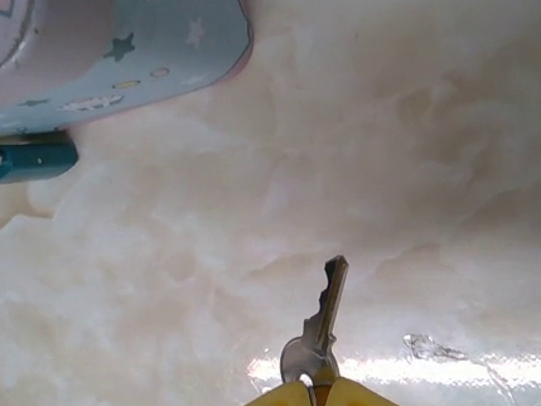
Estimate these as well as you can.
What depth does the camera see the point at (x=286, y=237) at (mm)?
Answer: 147 millimeters
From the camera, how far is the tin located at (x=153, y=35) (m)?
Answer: 0.102 meters
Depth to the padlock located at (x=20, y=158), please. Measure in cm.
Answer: 15.7 centimeters
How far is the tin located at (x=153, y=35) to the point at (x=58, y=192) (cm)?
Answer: 9.8 centimeters
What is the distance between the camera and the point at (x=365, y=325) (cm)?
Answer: 14.2 centimeters
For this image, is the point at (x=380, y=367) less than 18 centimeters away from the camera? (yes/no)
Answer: yes
